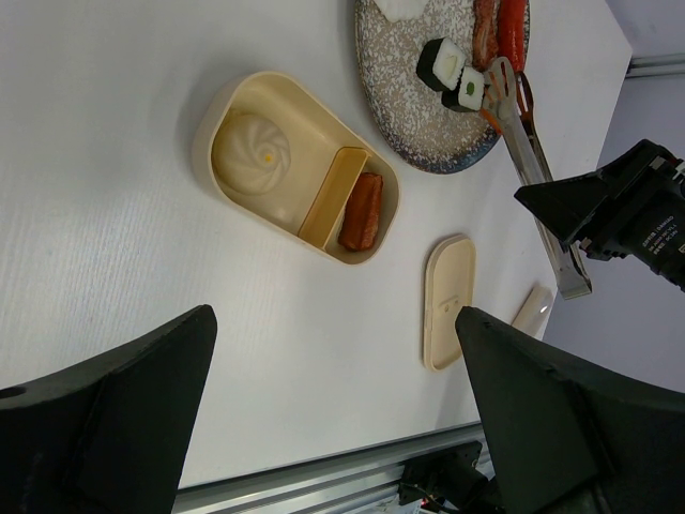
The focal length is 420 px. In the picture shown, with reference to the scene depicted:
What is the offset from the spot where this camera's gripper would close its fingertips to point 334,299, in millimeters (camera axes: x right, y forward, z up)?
(-8, 281, -20)

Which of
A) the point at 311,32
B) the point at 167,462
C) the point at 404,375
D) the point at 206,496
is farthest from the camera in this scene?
the point at 404,375

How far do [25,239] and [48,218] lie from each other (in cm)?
1.8

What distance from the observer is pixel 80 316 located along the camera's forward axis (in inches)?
11.21

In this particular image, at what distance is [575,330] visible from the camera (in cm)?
82.3

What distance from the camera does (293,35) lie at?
1.093ft

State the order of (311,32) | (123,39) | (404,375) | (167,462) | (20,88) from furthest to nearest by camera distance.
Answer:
(404,375) > (311,32) > (123,39) > (20,88) > (167,462)

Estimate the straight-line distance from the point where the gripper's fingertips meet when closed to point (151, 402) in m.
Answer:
0.069

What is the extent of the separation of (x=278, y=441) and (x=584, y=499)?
0.397m

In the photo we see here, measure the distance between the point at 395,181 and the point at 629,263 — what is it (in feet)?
2.030

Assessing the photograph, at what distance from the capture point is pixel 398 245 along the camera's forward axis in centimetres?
47.2

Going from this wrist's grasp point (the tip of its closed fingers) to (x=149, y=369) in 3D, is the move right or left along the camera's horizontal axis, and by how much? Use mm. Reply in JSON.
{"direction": "left", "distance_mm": 43}

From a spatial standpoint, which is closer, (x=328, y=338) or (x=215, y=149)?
(x=215, y=149)

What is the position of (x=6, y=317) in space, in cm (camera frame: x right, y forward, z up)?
(-21.2, 25.9, -3.6)

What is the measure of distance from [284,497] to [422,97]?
1.485ft

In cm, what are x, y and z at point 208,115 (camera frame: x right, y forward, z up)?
(-9.6, 29.2, 10.3)

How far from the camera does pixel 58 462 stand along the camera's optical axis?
65 millimetres

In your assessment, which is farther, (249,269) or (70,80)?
(249,269)

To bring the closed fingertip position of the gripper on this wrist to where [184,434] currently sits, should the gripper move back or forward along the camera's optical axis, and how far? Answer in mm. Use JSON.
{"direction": "back", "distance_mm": 32}

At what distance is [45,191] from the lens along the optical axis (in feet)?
0.839

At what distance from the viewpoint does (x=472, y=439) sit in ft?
2.288

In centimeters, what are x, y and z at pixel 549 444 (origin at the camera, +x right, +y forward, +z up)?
(4.3, 8.6, -3.8)

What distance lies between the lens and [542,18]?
21.43 inches

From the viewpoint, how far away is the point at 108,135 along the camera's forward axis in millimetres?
270

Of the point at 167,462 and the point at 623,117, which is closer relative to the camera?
the point at 167,462

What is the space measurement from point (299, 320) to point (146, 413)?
1.030ft

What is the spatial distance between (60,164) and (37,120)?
27 millimetres
